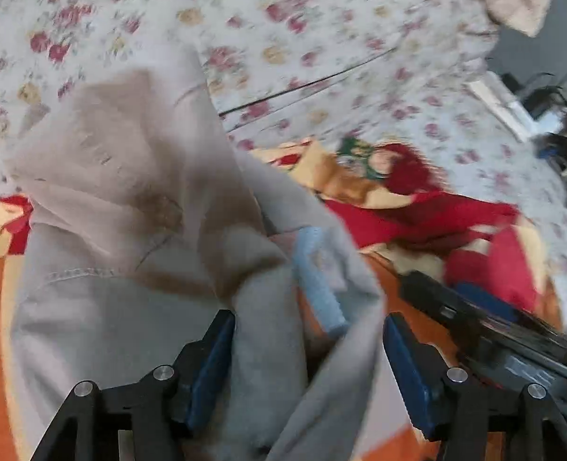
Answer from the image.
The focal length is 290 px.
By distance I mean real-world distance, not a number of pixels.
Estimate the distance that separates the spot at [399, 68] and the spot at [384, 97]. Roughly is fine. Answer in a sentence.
The distance from the spot at [399, 68] to the spot at [384, 97] is 53 millimetres.
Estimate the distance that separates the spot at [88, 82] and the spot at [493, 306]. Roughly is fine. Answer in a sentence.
The distance from the spot at [88, 82] to the spot at [493, 306] is 402 millimetres.
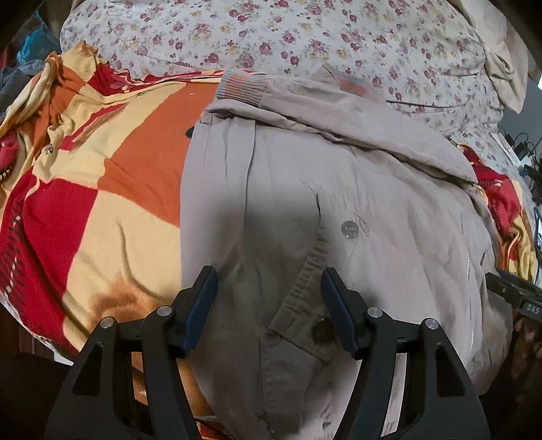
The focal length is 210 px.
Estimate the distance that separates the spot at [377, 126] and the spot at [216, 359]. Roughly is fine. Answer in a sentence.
The distance from the spot at [377, 126] to the spot at [216, 359] is 268 millimetres.
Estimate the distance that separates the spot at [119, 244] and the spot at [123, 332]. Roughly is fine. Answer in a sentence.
The distance from the spot at [119, 244] to the spot at [123, 332] is 89 millimetres.
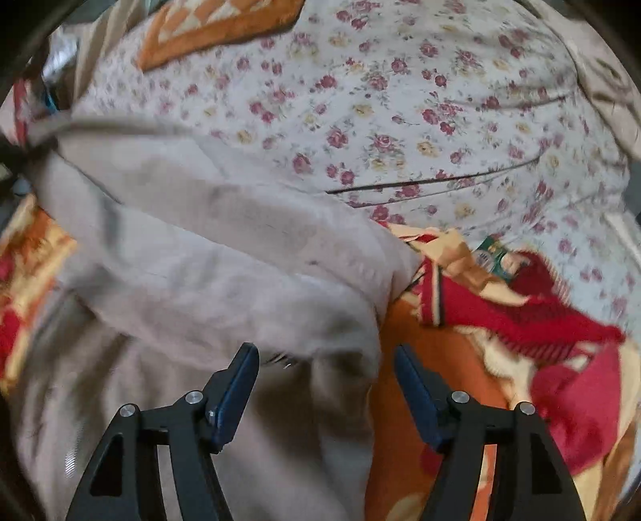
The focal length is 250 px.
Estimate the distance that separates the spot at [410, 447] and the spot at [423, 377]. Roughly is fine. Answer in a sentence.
The distance from the spot at [410, 447] to the spot at [423, 377] is 88 millimetres.
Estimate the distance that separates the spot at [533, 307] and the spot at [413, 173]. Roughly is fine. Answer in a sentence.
The distance from the spot at [533, 307] to the spot at [413, 173] is 220 millimetres.
